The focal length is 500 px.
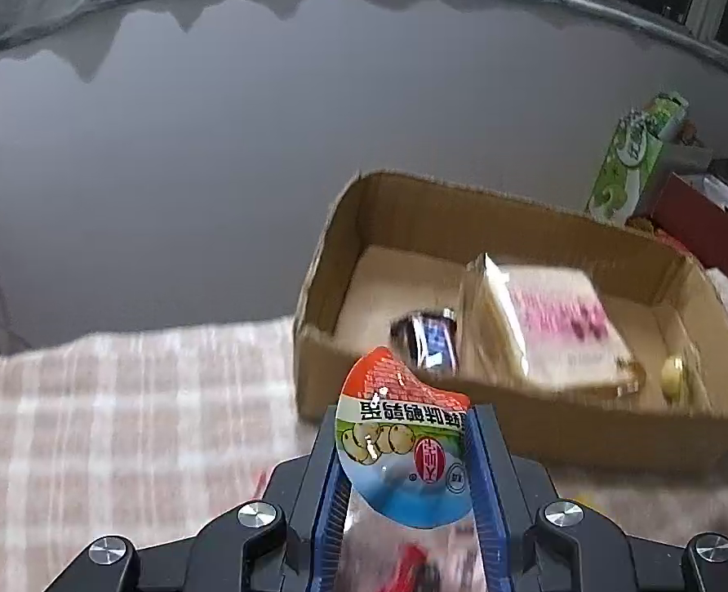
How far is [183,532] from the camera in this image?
0.648ft

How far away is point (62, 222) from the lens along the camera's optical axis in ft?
1.99

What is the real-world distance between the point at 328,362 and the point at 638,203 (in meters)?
0.82

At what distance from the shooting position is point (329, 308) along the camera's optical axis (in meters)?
0.28

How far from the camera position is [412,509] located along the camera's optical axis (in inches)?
3.90

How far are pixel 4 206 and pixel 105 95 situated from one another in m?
0.22

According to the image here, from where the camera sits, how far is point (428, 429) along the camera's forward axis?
105 millimetres

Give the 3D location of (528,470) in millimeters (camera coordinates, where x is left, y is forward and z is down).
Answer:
(-32, 92, 35)

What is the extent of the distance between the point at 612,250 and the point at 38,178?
26.23 inches

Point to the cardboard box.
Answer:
(510, 421)

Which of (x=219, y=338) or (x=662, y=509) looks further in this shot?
(x=219, y=338)

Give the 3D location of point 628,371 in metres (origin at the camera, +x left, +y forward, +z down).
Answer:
(-0.143, 0.245, 0.042)

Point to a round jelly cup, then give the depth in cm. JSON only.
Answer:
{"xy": [404, 450], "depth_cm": 10.0}

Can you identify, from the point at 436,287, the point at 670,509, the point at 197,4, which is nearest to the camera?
the point at 670,509

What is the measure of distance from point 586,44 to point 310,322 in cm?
72.3

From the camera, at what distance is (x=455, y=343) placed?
0.914 feet

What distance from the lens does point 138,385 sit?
0.25m

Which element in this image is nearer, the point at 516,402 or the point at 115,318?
the point at 516,402

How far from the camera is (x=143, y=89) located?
0.54m
